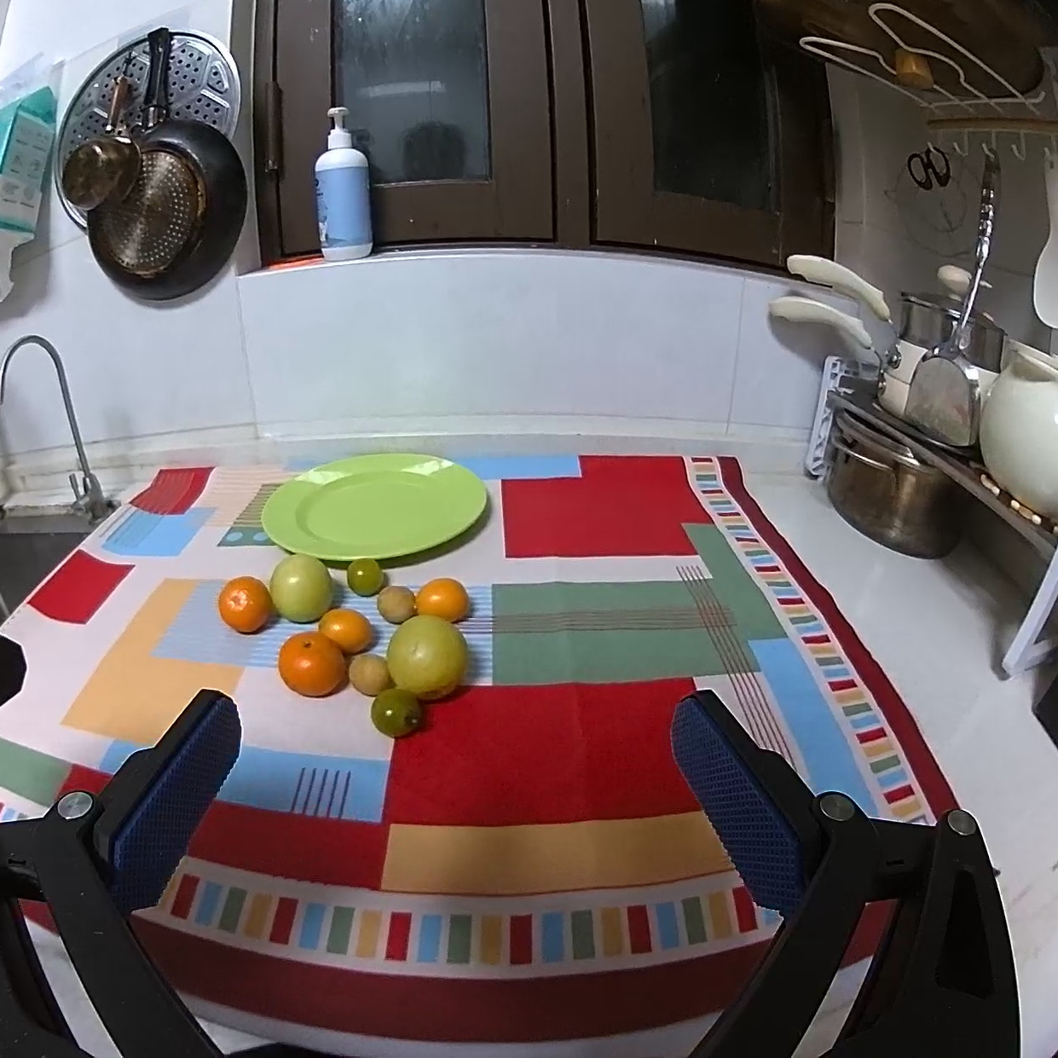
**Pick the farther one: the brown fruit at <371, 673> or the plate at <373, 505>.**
the plate

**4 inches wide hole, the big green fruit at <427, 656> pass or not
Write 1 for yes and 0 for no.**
1

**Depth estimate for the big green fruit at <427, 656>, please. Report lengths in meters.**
about 0.294 meters

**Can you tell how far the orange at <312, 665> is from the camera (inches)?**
about 11.9 inches

